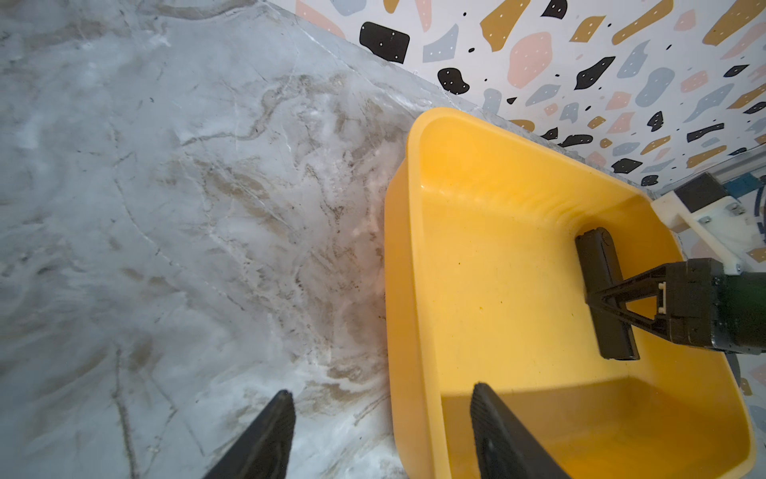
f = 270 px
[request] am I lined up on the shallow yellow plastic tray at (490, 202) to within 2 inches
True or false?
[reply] false
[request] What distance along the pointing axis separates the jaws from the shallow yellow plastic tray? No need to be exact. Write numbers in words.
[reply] seven inches
